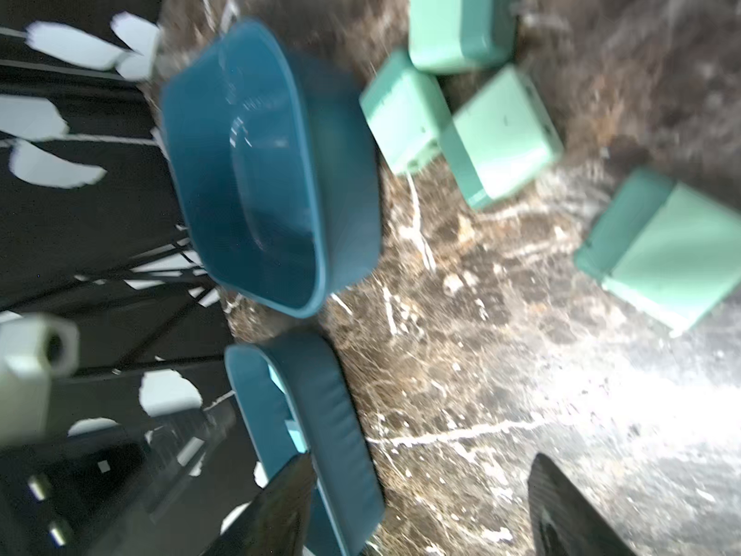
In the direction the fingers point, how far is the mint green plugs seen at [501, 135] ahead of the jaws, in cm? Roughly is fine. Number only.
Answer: 9
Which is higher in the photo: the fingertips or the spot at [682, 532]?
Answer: the fingertips
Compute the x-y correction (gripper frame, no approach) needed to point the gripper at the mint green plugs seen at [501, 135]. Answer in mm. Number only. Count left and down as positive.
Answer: (-36, -81)
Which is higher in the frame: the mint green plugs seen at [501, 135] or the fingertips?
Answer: the mint green plugs seen at [501, 135]
